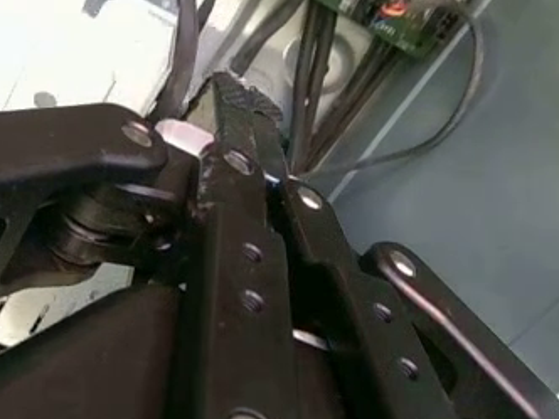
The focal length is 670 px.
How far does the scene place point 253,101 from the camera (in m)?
0.16

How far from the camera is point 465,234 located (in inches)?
7.82

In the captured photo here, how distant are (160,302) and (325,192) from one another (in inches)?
7.83

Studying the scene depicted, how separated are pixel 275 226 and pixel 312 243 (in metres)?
0.01

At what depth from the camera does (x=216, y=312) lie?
0.256 ft

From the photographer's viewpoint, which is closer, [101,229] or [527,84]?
[101,229]

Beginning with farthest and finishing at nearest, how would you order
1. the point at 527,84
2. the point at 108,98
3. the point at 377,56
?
the point at 377,56
the point at 527,84
the point at 108,98

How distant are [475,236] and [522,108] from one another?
0.133 feet

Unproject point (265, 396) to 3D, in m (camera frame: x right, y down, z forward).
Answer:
(-0.002, 0.019, 0.070)

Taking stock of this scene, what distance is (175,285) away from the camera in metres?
0.10

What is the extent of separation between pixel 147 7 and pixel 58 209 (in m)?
0.07

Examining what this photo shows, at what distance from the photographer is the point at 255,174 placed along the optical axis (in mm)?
123

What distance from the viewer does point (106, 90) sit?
16.5 centimetres

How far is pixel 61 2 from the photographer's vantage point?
0.15m

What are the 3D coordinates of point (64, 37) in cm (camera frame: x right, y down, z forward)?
(-5.2, -4.2, 15.5)

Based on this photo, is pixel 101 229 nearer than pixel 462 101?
Yes

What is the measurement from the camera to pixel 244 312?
0.266 feet

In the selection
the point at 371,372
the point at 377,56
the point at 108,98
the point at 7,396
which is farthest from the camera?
the point at 377,56

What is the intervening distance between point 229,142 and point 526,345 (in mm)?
84

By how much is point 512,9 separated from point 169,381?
196 millimetres

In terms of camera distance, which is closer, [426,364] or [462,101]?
[426,364]

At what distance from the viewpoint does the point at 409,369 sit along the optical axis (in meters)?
0.09

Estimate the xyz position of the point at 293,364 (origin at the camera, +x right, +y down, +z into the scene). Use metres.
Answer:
(0.001, 0.017, 0.078)
